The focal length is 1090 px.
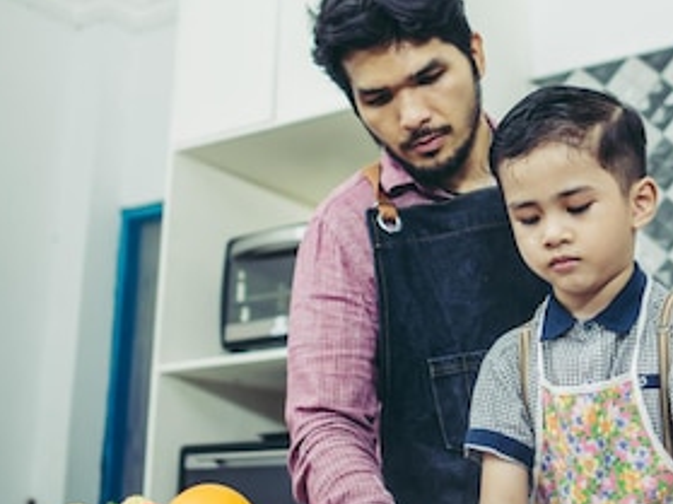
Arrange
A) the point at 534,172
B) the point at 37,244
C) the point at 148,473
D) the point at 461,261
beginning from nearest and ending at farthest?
the point at 534,172, the point at 461,261, the point at 148,473, the point at 37,244

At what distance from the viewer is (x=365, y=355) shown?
4.91 ft

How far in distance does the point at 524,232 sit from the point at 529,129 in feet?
0.37

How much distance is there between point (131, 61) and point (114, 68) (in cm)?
6

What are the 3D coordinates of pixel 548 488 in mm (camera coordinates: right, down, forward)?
(233, 260, 1190)

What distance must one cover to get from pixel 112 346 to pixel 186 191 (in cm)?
89

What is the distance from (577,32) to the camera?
268 centimetres

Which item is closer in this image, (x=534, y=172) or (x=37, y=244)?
(x=534, y=172)

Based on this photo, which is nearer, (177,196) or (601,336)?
(601,336)

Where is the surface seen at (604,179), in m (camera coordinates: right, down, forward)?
(0.29, -0.08, 1.15)

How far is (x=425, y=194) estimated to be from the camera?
154 cm

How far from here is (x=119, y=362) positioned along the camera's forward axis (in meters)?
3.45

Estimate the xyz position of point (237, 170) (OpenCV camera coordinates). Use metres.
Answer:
(-0.25, -0.21, 2.84)

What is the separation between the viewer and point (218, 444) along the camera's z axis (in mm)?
2484

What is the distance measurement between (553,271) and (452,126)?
0.41 m

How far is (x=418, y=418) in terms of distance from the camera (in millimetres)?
1468

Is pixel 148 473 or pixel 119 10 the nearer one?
pixel 148 473

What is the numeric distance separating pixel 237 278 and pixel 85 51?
54.1 inches

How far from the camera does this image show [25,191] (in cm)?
347

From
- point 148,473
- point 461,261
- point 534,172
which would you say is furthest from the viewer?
point 148,473

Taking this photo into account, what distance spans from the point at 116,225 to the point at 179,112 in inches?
35.4

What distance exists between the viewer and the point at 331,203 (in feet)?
5.20

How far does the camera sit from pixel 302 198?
3.04m
